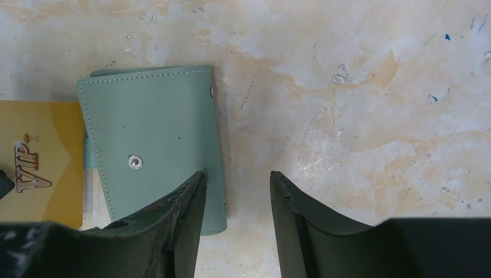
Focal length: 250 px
gripper-closest of the orange credit card and the closed card holder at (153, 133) = closed card holder
